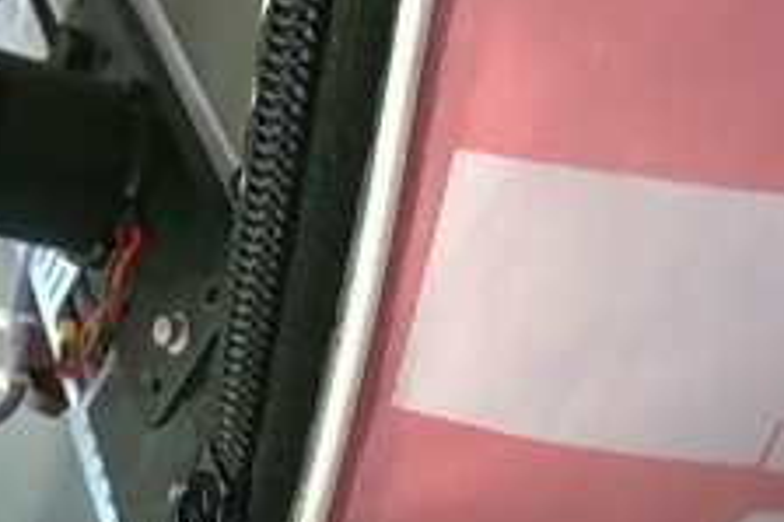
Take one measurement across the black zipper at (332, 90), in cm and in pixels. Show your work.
Actual size ≈ 1.1 cm
Endpoints: (258, 77), (378, 99)
Size in pixels = sqrt((378 - 258)^2 + (99 - 77)^2) = 122 px
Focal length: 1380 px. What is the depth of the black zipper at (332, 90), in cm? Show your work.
Distance from the camera = focal length * actual size / size in pixels = 1380 * 1.1 / 122 = 12.4 cm
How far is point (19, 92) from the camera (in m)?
0.451
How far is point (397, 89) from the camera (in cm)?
12.3
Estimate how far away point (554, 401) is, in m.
0.143
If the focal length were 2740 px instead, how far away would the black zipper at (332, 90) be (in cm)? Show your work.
Distance from the camera = focal length * actual size / size in pixels = 2740 * 1.1 / 122 = 24.7 cm
